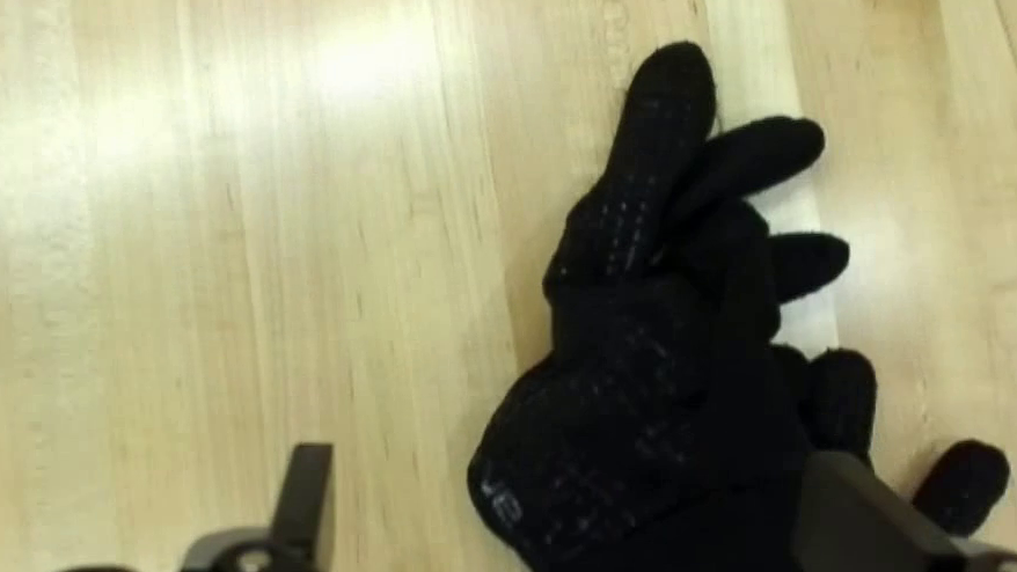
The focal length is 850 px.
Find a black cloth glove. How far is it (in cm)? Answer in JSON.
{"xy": [651, 434], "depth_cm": 21.8}
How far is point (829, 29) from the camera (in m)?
0.28
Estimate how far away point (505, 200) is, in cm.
27.8
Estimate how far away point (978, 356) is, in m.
0.28
